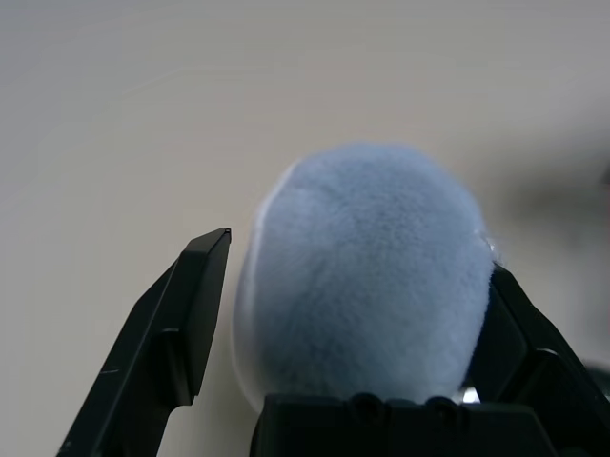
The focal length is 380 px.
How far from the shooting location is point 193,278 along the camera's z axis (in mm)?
94

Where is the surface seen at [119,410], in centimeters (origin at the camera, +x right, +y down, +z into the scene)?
(-3.1, 3.0, 6.3)

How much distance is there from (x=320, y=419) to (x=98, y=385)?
0.132 ft

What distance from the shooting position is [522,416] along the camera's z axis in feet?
0.197

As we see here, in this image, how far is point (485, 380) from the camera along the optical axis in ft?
0.314

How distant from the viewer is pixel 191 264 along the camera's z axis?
0.099 metres

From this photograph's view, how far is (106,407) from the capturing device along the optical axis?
63mm

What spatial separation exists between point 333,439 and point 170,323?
0.043 m

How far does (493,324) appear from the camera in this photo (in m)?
0.096

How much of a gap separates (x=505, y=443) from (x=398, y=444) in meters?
0.016

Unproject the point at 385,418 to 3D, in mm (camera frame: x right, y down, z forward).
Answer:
(13, 30, 59)

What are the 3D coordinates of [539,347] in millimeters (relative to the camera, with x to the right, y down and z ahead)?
(50, 25, 80)

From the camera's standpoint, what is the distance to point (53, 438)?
0.621 ft

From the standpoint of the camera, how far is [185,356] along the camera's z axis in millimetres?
83

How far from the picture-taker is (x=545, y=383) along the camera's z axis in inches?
3.17
